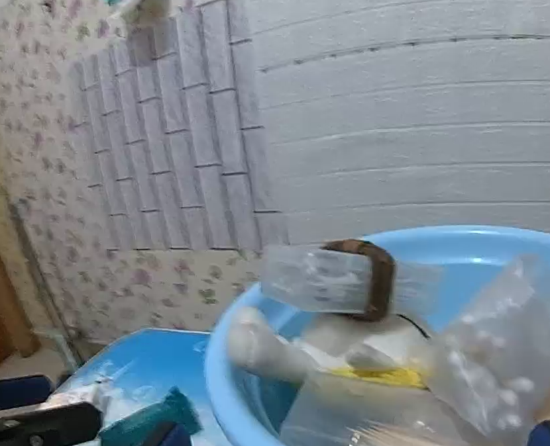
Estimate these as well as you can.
whether the spot at (120, 65) is farther from the viewer than the spot at (20, 296)
A) Yes B) No

B

Of the spot at (36, 415) and the spot at (148, 118), which sits deeper in the scene?
A) the spot at (36, 415) B) the spot at (148, 118)

B

Straight-line distance, the spot at (20, 296) to the spot at (146, 129)?
A) 51.7 inches B) 165.3 inches C) 28.9 inches D) 92.4 inches

A

I need the actual distance from the spot at (517, 242) to the spot at (120, 65), not the on-screen one.
A) 10.6 inches B) 5.5 inches C) 20.7 inches D) 40.2 inches

D

Next: the spot at (146, 129) or the spot at (517, 242), which is closer to the camera?
A) the spot at (146, 129) B) the spot at (517, 242)

B

How far into the scene is the spot at (358, 109), counting from the camera?
A) 259.9 inches B) 60.7 inches C) 125.7 inches D) 29.4 inches

D

how far is the spot at (36, 415) from the spot at (358, 109) in real life
A) 51.1 inches B) 15.8 inches C) 28.4 inches D) 8.8 inches

C

